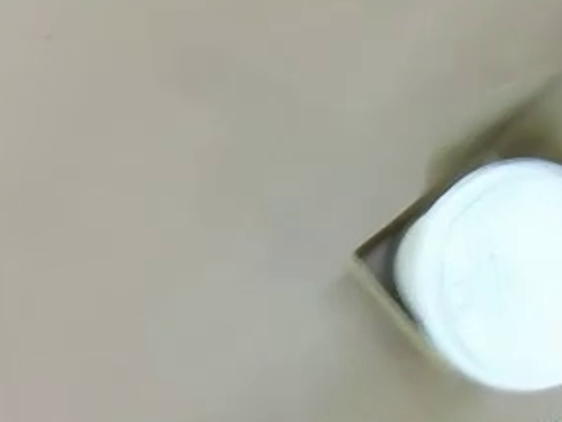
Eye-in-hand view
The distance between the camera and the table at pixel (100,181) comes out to 0.46m.
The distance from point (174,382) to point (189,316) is 0.04m.
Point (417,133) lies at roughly 0.45m from the camera.
